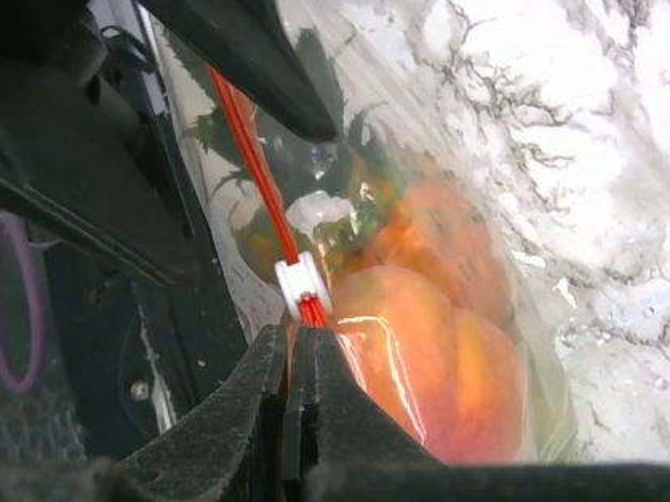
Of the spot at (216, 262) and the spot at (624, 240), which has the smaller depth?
The spot at (624, 240).
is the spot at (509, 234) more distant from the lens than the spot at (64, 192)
Yes.
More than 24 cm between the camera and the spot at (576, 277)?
Yes.
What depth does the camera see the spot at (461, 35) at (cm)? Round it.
Approximately 45 cm.
